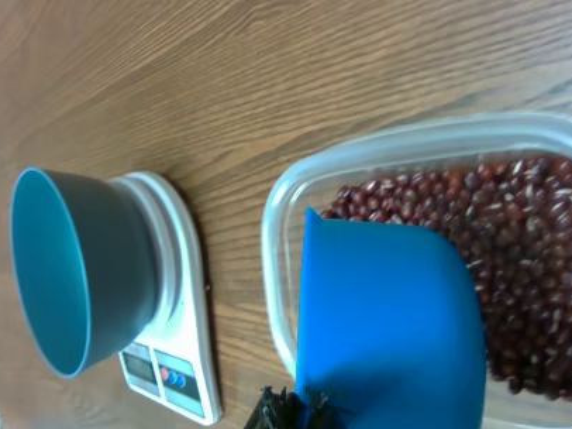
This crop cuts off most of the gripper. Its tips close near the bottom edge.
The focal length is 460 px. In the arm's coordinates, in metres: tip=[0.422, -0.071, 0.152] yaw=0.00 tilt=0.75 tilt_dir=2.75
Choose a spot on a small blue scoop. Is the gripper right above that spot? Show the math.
Small blue scoop: pixel (390, 359)
Where the gripper would land: (353, 392)
Offset right in the image ≈ 0.006 m
Offset up in the image ≈ 0.008 m
Image right, in the arm's axes = (cos(yaw), sin(yaw)) = (cos(0.00), sin(0.00)) = (1.000, 0.000)
Image up, in the arm's axes = (-sin(yaw), cos(yaw)) = (0.000, 1.000)
Move = offset right × image right + offset up × image up = 0.006 × (1.000, 0.000) + 0.008 × (0.000, 1.000) = (0.006, 0.008) m
New position = tip + move = (0.422, -0.071) + (0.006, 0.008) = (0.428, -0.063) m
Distance to move = √(0.006² + 0.008²) = 0.010 m
Lined up (within 0.02 m)? 0.010 < 0.02, so yes
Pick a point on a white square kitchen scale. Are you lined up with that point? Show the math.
White square kitchen scale: pixel (165, 360)
Where the gripper would land: (353, 392)
Offset right in the image ≈ -0.302 m
Offset up in the image ≈ -0.117 m (as if seen from straight overhead; perspective puts the point's pixel above the landing spot)
Image right, in the arm's axes = (cos(yaw), sin(yaw)) = (cos(0.00), sin(0.00)) = (1.000, 0.000)
Image up, in the arm's axes = (-sin(yaw), cos(yaw)) = (0.000, 1.000)
Move = offset right × image right + offset up × image up = -0.302 × (1.000, 0.000) + (-0.117) × (0.000, 1.000) = (-0.302, -0.117) m
New position = tip + move = (0.422, -0.071) + (-0.302, -0.117) = (0.120, -0.188) m
Distance to move = √((-0.302)² + (-0.117)²) = 0.324 m
Lined up (within 0.02 m)? 0.324 ≥ 0.02, so no
